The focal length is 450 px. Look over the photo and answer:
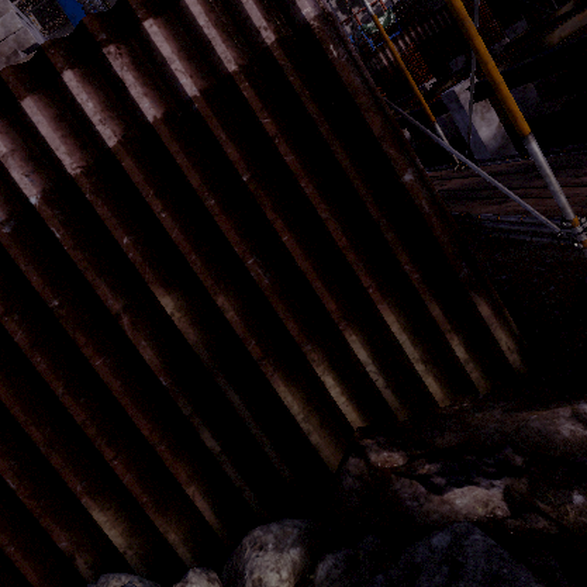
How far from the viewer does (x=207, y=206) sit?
475 centimetres

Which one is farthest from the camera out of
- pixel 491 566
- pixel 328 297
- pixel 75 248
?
pixel 328 297

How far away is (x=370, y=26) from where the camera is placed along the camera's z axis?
28.4 metres

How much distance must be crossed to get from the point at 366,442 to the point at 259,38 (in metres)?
4.63

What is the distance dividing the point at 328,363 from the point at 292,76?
3266 mm

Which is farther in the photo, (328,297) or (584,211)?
(328,297)

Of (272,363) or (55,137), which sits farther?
(272,363)

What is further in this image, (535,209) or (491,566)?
(535,209)

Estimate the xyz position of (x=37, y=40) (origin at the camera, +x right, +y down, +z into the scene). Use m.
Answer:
(-4.37, -4.33, 6.87)

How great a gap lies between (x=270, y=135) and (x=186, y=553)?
16.0 feet

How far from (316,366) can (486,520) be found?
206 cm

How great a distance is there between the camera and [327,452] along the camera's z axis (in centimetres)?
560

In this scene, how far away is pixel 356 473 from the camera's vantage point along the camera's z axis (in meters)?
5.23

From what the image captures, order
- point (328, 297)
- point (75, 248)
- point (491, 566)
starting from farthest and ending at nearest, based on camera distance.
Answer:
point (328, 297) > point (75, 248) > point (491, 566)

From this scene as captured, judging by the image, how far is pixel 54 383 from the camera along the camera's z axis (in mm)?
4820

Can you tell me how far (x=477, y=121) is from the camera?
10706 mm

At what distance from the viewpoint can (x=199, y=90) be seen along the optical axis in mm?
4501

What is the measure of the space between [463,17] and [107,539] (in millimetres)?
6394

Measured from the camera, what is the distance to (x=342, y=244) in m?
5.13

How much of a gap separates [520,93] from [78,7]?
5908 centimetres

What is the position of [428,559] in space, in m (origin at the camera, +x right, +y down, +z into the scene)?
(1.04, 2.07, 3.96)

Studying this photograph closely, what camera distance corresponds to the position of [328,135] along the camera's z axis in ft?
15.9

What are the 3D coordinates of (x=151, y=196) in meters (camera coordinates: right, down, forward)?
(-1.53, -1.05, 4.61)
